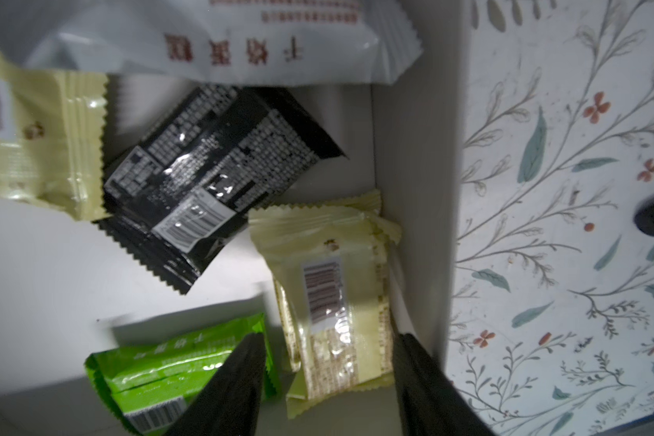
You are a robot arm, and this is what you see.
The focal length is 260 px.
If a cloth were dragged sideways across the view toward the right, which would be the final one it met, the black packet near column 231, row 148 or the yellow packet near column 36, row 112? the black packet
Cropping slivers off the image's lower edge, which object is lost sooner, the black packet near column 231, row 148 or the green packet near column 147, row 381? the green packet
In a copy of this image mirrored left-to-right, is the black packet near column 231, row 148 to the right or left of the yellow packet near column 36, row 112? left
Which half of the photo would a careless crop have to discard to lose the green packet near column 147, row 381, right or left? left
